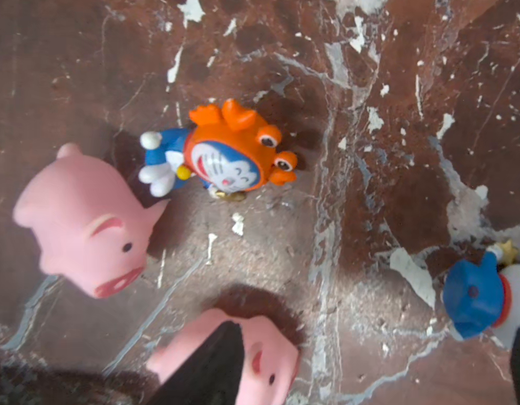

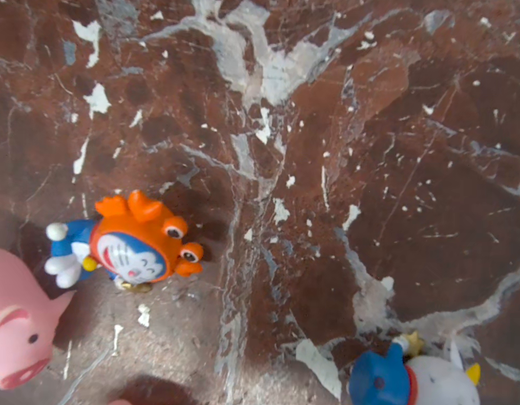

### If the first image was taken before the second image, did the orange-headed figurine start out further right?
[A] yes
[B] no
[A] yes

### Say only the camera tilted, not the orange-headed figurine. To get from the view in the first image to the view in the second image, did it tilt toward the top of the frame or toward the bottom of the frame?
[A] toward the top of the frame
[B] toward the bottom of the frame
[A] toward the top of the frame

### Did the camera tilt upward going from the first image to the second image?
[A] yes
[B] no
[A] yes

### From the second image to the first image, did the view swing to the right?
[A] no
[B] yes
[A] no

